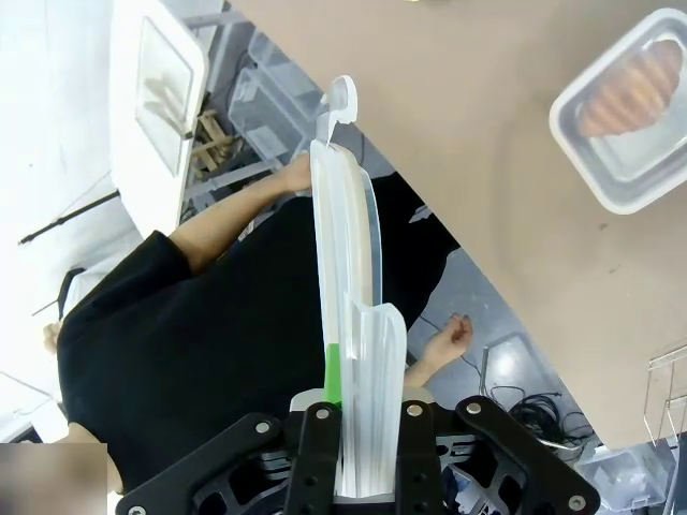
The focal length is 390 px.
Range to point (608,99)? roughly 28.2 centimeters
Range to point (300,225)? roughly 67.8 centimeters
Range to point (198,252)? roughly 68.5 centimeters
